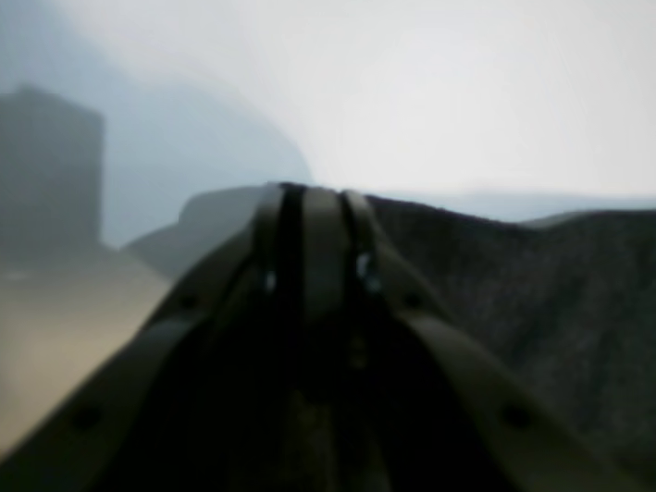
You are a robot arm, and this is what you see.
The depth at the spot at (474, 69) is eleven centimetres.
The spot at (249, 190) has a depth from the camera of eleven centimetres.
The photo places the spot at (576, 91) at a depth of twelve centimetres.
